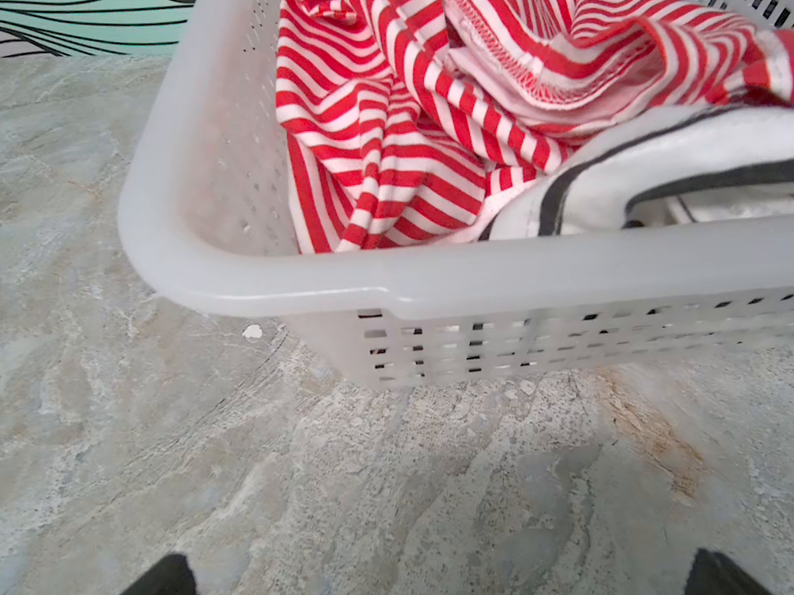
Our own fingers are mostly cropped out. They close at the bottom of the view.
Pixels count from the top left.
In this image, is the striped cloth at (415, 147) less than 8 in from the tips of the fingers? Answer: Yes.
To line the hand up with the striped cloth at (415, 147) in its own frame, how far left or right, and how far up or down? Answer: 0.2 in left, then 2.2 in up.
